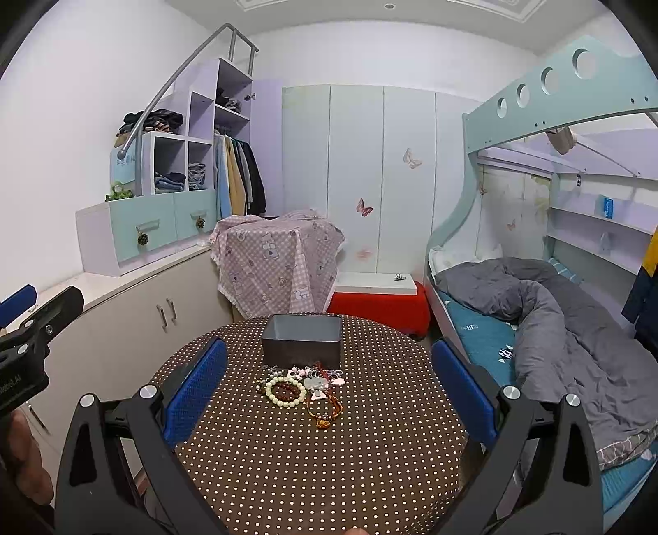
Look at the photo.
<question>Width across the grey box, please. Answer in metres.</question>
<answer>0.141 m.</answer>
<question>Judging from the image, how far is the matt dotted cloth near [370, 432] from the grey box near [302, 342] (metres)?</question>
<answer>0.193 m.</answer>
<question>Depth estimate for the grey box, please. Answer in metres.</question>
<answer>0.427 m.</answer>
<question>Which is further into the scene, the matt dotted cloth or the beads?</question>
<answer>The beads.</answer>
